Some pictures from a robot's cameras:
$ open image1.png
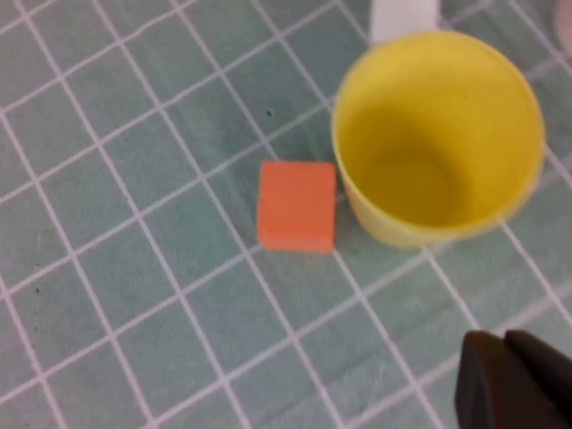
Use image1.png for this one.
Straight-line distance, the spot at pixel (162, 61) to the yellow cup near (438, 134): 165 millimeters.
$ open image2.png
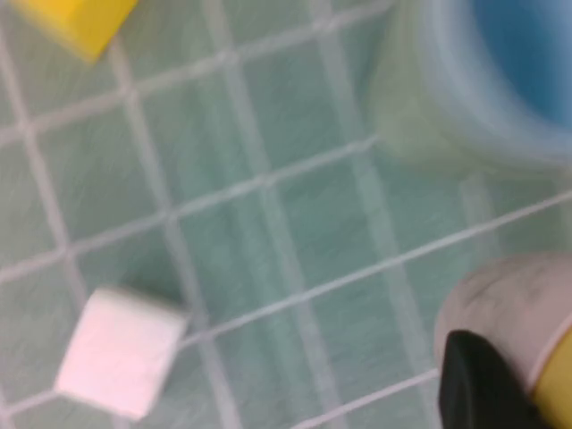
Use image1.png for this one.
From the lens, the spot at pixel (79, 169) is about 308 millimeters away.
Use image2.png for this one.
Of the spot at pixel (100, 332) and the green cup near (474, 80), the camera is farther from the spot at pixel (100, 332).
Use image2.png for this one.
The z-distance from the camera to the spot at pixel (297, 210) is 240 millimeters.
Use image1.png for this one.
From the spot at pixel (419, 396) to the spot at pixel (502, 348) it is 179 millimeters.
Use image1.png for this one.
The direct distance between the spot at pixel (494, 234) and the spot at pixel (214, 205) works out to 151 millimeters.
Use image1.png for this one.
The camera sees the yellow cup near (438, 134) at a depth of 281 millimeters.
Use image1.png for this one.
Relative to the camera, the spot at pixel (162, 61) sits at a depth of 322 millimeters.
